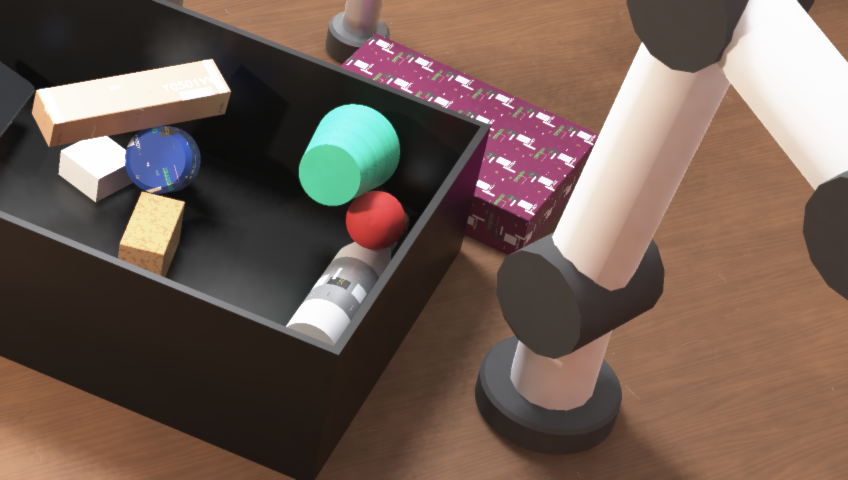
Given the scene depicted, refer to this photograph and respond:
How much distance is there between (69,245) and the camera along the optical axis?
7.162 feet

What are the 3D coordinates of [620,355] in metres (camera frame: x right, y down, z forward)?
(0.202, 0.119, 2.461)

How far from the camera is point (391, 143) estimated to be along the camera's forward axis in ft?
7.94

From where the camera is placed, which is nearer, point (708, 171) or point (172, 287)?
point (172, 287)

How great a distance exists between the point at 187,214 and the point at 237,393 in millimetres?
348

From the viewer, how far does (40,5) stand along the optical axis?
255.8cm

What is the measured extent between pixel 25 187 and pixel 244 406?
42.6cm

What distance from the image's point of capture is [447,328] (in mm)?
2445

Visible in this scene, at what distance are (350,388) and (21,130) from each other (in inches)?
21.43

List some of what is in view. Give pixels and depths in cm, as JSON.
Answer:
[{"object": "box", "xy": [152, 233], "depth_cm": 238.7}, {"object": "block", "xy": [95, 167], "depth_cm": 248.7}]

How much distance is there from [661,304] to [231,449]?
53.2 cm

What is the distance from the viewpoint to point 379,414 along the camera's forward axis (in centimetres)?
233.2

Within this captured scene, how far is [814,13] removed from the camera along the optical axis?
3022 millimetres

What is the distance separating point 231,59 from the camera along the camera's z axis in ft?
8.21

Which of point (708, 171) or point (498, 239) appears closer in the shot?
point (498, 239)

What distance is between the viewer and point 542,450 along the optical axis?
232.3cm

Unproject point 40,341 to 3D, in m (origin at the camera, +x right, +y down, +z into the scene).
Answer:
(-0.364, 0.096, 2.269)

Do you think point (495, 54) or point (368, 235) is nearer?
point (368, 235)
